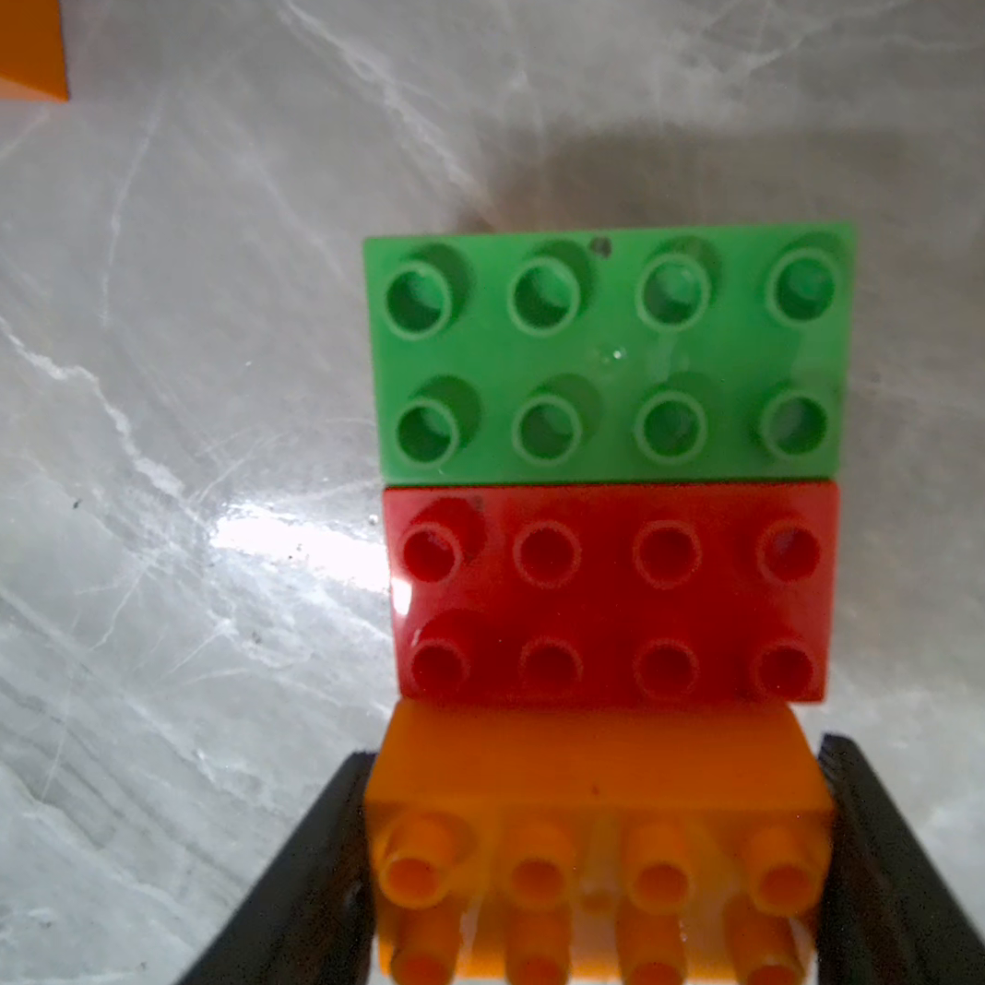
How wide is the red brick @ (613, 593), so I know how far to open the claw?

~1.2 inches

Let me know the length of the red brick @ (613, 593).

~2.4 inches

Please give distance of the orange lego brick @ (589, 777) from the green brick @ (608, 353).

~2.1 inches

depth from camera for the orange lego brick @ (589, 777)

~3.3 inches

